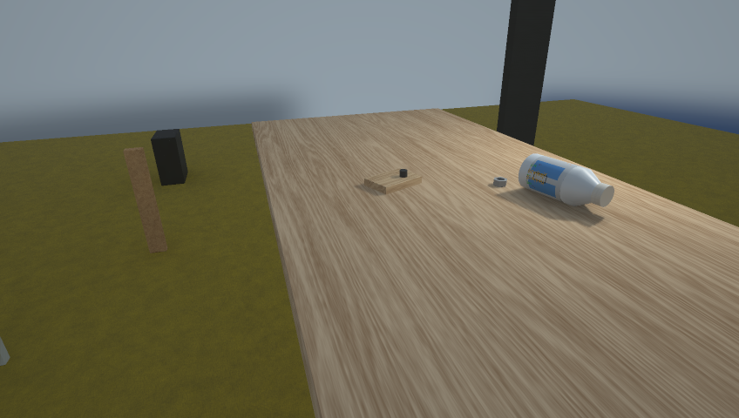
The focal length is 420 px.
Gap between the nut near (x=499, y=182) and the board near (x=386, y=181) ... 11.4 cm
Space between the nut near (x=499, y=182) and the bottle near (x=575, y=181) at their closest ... 2.1 cm
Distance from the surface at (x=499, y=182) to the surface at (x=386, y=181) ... 17.9 cm
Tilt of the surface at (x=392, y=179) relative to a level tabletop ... 1°
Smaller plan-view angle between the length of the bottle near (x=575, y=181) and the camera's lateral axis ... 60°
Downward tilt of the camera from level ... 24°
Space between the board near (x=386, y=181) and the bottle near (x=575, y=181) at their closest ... 14.8 cm
